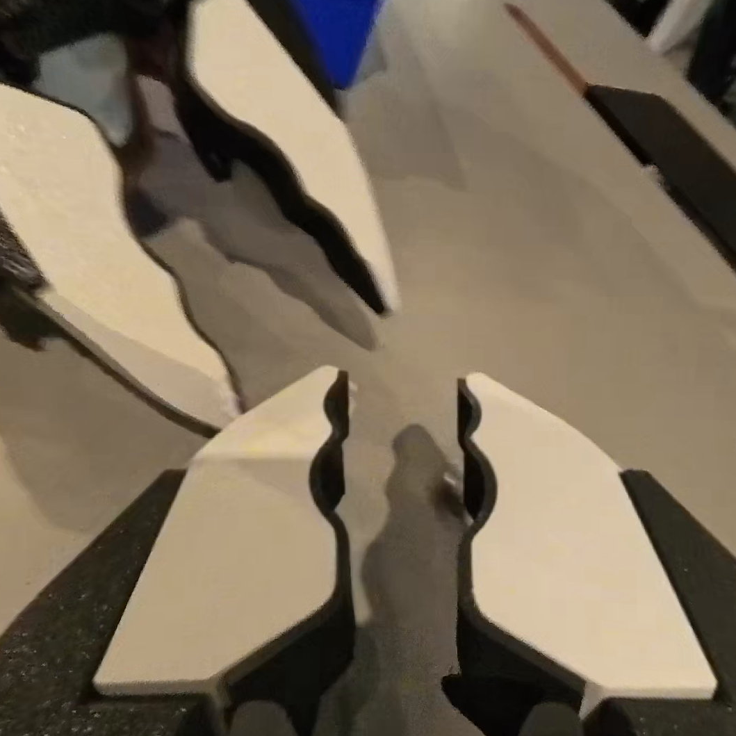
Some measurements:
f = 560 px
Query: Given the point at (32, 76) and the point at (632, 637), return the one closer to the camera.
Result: the point at (632, 637)
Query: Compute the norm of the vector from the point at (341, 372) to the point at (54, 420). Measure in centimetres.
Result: ~9.4 cm
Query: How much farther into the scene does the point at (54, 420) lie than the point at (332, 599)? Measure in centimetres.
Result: ~9.7 cm
